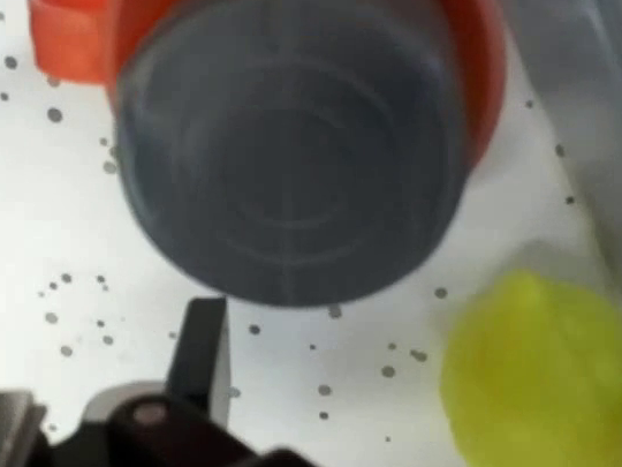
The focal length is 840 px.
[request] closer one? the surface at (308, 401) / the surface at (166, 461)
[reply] the surface at (166, 461)
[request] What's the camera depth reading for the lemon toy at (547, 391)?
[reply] 149 mm
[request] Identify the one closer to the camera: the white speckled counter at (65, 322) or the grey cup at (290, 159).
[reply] the grey cup
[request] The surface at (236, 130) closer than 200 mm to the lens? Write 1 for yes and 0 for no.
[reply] 1
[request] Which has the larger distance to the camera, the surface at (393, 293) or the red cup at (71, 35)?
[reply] the surface at (393, 293)
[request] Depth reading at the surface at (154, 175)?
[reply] 101 mm
